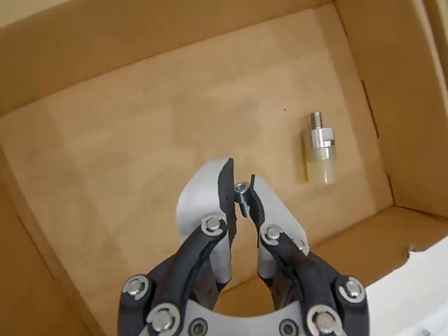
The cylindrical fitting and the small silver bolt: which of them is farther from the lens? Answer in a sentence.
The cylindrical fitting lies farther out.
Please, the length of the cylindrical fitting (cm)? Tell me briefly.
Probably 6.1 cm.
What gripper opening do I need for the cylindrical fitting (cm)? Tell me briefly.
Best guess: 2.5 cm.
